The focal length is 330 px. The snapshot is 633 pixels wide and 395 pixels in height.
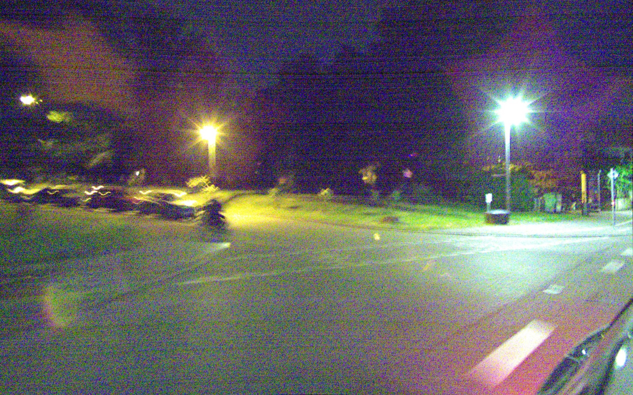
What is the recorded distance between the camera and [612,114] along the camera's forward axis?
2021 inches

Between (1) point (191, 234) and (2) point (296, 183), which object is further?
(2) point (296, 183)

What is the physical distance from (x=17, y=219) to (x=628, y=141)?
224 feet

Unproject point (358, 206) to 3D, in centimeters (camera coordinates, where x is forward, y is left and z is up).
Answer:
(2289, -325, -86)

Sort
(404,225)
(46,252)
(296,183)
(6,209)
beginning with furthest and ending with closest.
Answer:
(296,183)
(6,209)
(404,225)
(46,252)

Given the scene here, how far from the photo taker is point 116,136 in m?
35.3

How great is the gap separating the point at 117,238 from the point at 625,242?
1610cm

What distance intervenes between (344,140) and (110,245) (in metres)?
24.7

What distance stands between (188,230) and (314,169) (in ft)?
67.1

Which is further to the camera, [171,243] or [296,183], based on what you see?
[296,183]

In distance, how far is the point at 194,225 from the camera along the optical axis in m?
13.3

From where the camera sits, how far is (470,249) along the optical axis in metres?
9.05

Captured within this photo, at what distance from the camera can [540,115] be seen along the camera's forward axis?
32.6m

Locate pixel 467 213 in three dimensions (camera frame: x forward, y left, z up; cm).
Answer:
(2222, -1051, -130)

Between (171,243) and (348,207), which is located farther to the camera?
(348,207)

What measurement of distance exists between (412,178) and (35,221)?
29.0 metres

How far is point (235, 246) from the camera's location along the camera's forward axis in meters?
9.19

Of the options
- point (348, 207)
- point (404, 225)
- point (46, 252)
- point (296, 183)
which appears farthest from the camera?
point (296, 183)

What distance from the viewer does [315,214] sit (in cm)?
1992

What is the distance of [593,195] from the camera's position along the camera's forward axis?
108ft

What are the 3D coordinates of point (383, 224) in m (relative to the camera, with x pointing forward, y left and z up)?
(15.28, -3.35, -1.41)

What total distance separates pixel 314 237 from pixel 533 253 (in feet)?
20.5

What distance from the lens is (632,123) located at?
4936 centimetres
